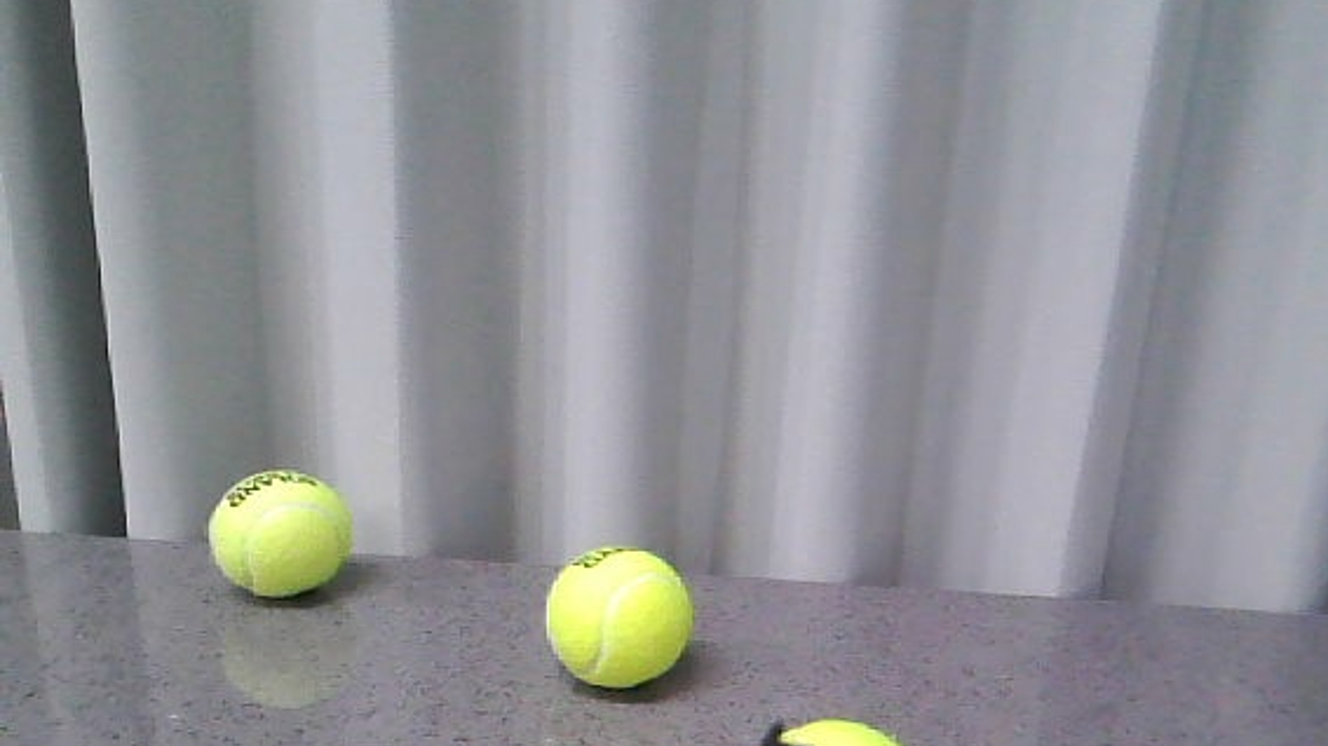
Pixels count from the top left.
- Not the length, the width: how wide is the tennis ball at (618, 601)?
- Roughly 6.6 cm
